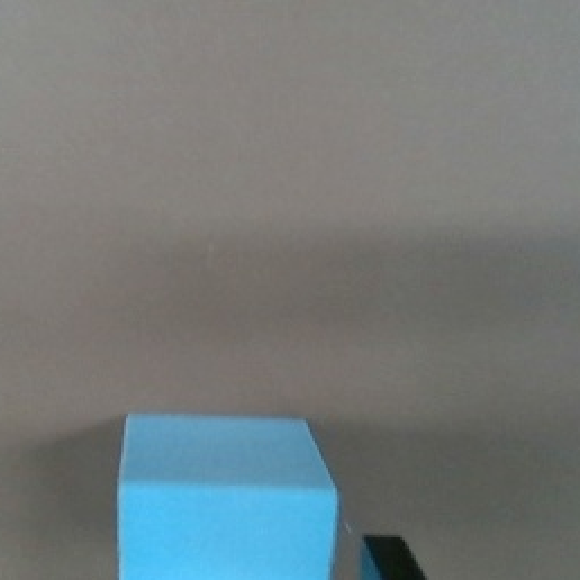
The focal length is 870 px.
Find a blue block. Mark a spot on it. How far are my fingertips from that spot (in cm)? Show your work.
Where the fingertips would meet: at (112, 554), depth ~ 16.4 cm
Blue block: at (221, 549), depth ~ 23.9 cm
Ahead = object depth - fingertip depth = 23.9 - 16.4 = 7.5 cm
Right of the fingertips ~ 2.5 cm
Down from the fingertips ~ 2.6 cm
Distance = sqrt(ahead**2 + right**2 + down**2) = sqrt(7.5**2 + 2.5**2 + 2.6**2) = 8.3 cm
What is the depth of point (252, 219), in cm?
28.6
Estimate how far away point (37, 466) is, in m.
0.296
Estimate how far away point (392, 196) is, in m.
0.286
